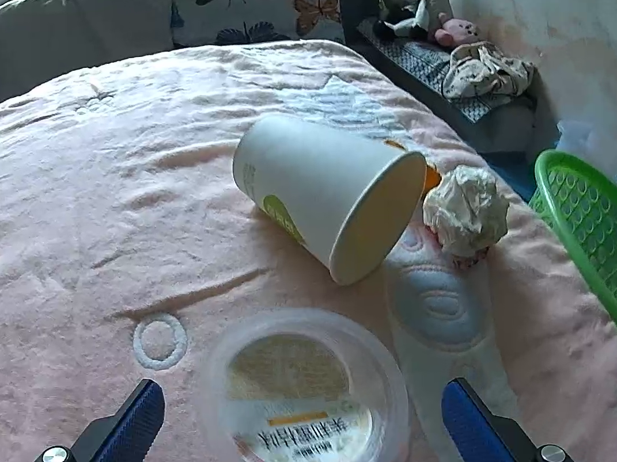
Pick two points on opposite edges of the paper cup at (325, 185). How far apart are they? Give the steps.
Real span ~ 5.8 cm
Opposite edges: (284, 228), (370, 139)
Apparent span = sqrt((370 - 284)**2 + (228 - 139)**2) = 124 px
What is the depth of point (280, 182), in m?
0.161
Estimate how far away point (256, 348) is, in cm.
15.4
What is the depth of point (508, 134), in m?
0.831
